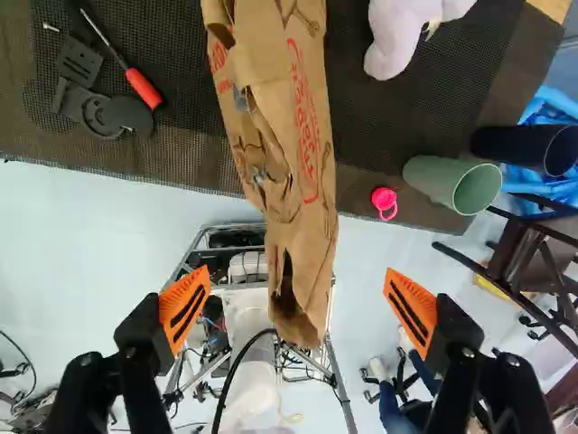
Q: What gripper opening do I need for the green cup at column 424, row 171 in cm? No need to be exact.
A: roughly 9 cm
